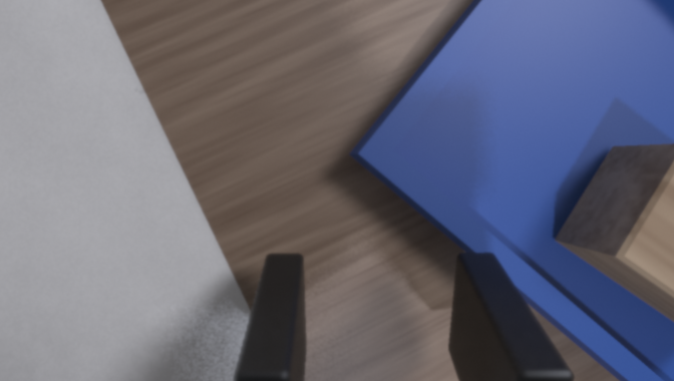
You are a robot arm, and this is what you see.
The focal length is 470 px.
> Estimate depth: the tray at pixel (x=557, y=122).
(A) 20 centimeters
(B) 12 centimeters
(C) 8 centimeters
(B)
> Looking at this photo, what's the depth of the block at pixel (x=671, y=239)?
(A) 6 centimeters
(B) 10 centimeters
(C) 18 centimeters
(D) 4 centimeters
(B)
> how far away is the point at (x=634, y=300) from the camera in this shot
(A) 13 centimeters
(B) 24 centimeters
(A)
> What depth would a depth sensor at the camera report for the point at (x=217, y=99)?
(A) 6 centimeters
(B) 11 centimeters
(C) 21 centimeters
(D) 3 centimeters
(B)
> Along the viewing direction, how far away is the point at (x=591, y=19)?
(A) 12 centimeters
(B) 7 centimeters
(A)
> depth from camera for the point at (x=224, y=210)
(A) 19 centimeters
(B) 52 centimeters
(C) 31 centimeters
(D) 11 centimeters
(D)
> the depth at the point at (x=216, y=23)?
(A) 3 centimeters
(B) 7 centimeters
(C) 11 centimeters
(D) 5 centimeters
(C)
